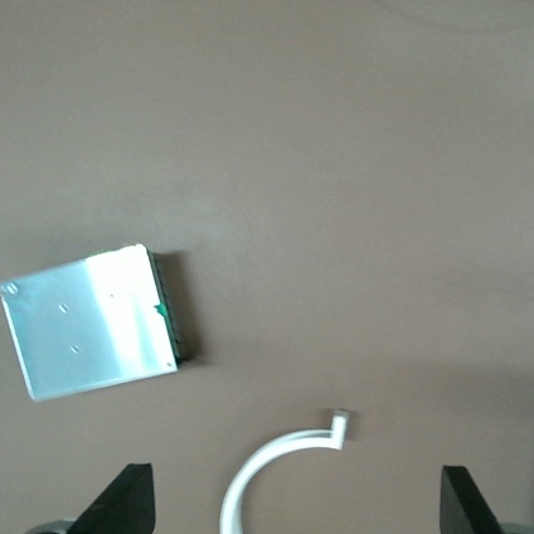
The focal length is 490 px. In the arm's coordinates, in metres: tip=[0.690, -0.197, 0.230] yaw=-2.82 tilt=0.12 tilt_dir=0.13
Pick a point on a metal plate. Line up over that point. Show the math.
Metal plate: at (88, 321)
Spot straight below the gripper: (348, 364)
Gap right in the image ≈ -0.200 m
Gap up in the image ≈ 0.040 m
Image right, in the arm's axes = (cos(yaw), sin(yaw)) = (cos(-2.82), sin(-2.82)) = (-0.949, -0.316)
Image up, in the arm's axes = (-sin(yaw), cos(yaw)) = (0.316, -0.949)
Move = gap right * image right + gap up * image up = -0.200 * (-0.949, -0.316) + 0.040 * (0.316, -0.949) = (0.202, 0.025) m
Target = tip + move = (0.690, -0.197) + (0.202, 0.025) = (0.892, -0.172) m
Length of the move = sqrt(0.202^2 + 0.025^2) = 0.204 m
Lined up already (within 0.02 m)? 0.204 >= 0.02, so no
